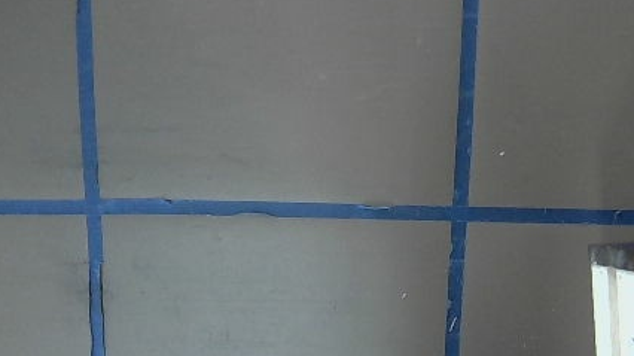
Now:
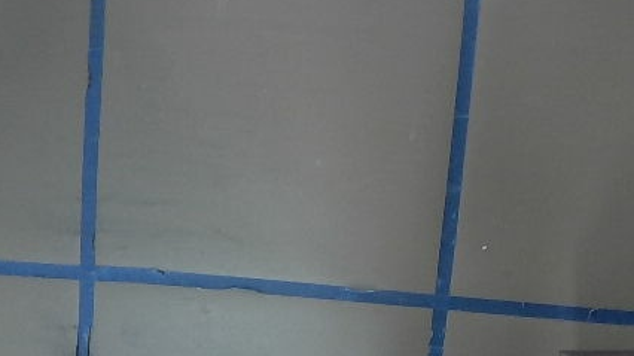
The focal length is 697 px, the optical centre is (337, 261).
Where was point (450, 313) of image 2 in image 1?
[469, 225]
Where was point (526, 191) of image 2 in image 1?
[543, 90]
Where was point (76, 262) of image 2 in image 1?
[81, 197]
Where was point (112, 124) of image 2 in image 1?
[106, 48]
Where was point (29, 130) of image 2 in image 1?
[20, 61]
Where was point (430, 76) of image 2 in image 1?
out of view
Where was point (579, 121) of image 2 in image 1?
[596, 11]
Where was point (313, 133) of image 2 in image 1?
[316, 43]
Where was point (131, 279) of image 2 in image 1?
[139, 210]
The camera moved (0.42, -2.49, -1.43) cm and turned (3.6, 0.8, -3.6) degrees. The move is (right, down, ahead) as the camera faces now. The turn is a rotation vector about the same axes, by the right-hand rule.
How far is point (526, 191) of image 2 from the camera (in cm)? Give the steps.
Same point in image 1: (543, 90)
Lens distortion: small
Without the rotation = (543, 90) rotated by (-3.6, -0.8, 3.6) degrees = (539, 149)
Shift in y = 149 − 191 = -42 px
Pixels from centre = 149 − 261 = -112 px
Depth = (focal length × move down − pixels from centre × move ahead) / shift = (697 × (-2.49) − (-112) × (-1.43)) / (-42) = (-1735.53 − 160.16) / (-42) = -1895.69 / (-42) = 45.1 cm
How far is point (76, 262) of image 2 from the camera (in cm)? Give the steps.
Same point in image 1: (81, 197)
Lens distortion: small
Without the rotation = (81, 197) rotated by (-3.6, -0.8, 3.6) degrees = (74, 224)
Shift in y = 224 − 262 = -38 px
Pixels from centre = 224 − 261 = -37 px
Depth = (focal length × move down − pixels from centre × move ahead) / shift = (697 × (-2.49) − (-37) × (-1.43)) / (-38) = (-1735.53 − 52.91) / (-38) = -1788.44 / (-38) = 47.1 cm
